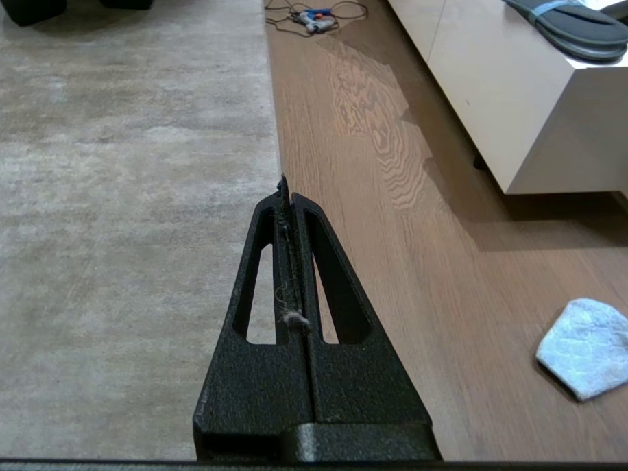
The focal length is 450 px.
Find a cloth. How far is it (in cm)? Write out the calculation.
Location: (591, 348)
Endpoints: (562, 383), (625, 316)
Apparent size = sqrt((625 - 562)^2 + (383 - 316)^2) = 92 px
Actual size: about 16.9 cm
Depth = focal length * actual size / apparent size = 450 * 16.9 / 92 = 82.7 cm
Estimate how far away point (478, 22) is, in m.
1.016
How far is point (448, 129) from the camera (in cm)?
128.2
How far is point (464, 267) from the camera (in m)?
0.952
